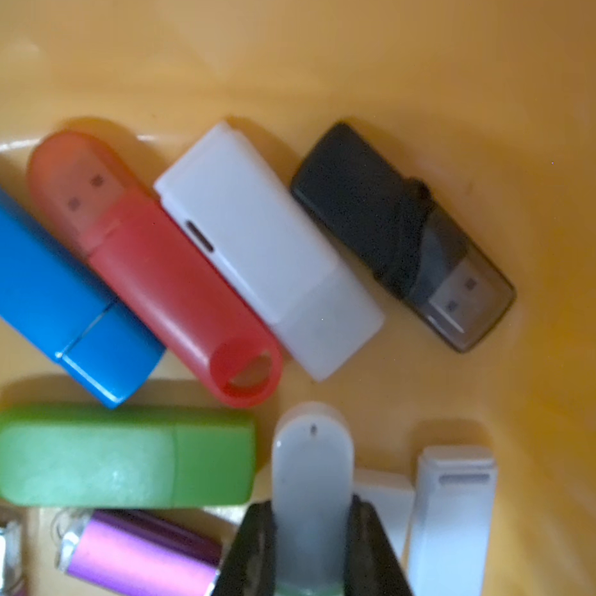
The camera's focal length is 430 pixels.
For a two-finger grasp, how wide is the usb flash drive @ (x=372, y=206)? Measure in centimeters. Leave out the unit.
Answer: 1.8
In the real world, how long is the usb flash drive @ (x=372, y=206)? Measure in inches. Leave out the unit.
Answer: 2.1
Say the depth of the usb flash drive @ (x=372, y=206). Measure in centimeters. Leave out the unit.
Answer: 8.6
